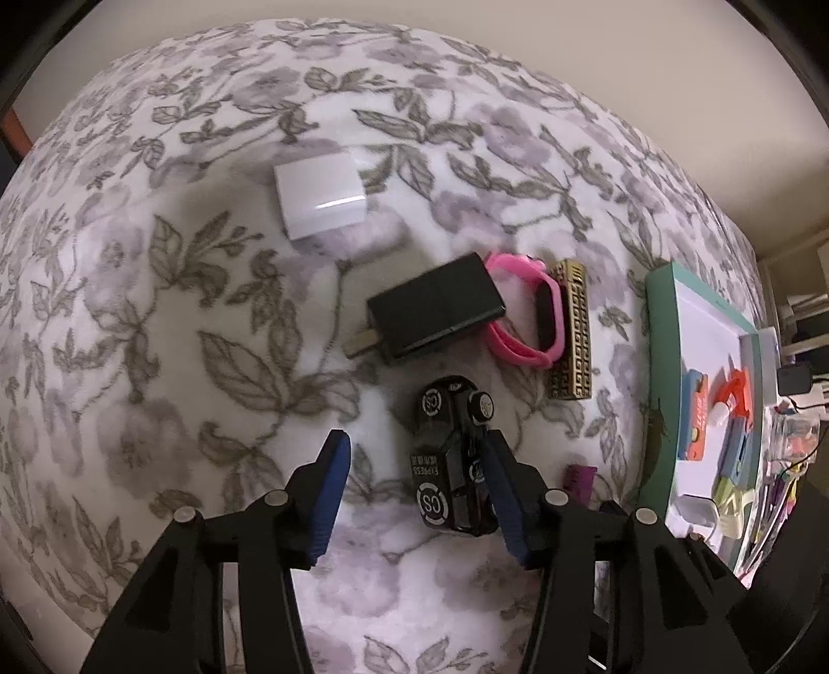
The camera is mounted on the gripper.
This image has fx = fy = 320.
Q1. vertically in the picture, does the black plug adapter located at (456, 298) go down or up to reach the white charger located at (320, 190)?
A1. up

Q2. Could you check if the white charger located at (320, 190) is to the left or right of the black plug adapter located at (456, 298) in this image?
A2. left

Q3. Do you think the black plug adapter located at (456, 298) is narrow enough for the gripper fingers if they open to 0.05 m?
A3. Yep

